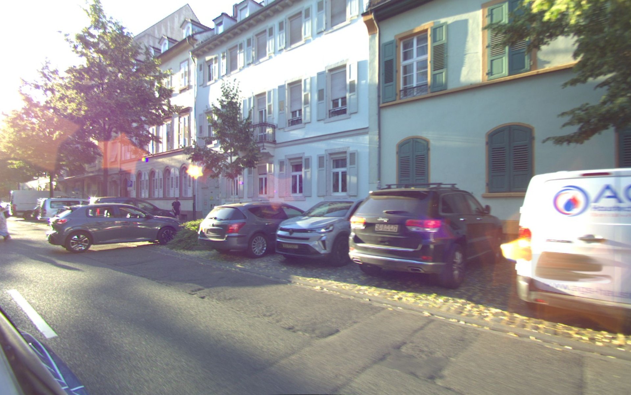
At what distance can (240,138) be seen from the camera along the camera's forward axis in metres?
11.5

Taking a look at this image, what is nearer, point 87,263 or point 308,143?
point 87,263

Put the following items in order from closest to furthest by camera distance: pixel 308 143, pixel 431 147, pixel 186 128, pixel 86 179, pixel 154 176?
pixel 431 147 → pixel 308 143 → pixel 186 128 → pixel 154 176 → pixel 86 179

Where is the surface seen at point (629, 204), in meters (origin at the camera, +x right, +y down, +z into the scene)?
(3.25, 0.08, 3.34)

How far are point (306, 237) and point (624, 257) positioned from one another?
5142mm

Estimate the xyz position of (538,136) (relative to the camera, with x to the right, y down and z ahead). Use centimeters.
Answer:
(680, -173, 980)

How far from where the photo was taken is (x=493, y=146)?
1059 cm

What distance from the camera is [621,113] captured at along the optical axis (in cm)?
658

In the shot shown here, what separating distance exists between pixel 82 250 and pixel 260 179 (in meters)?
10.4

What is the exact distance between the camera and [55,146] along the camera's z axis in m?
32.4

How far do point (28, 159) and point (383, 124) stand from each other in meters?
34.6

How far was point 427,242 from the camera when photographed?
5244 millimetres

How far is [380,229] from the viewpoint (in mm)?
5673

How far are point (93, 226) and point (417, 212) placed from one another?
959cm

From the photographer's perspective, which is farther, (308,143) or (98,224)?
(308,143)

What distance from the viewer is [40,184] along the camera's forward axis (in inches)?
2263

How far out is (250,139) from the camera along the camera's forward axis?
41.7 ft

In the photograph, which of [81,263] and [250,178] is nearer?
[81,263]

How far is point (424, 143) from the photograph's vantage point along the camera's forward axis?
475 inches

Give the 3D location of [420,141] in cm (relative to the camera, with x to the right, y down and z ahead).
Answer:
(409, -198, 1224)

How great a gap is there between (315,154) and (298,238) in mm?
8695

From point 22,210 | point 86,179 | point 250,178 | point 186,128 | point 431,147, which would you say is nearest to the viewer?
point 431,147

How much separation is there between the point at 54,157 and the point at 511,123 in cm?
3309
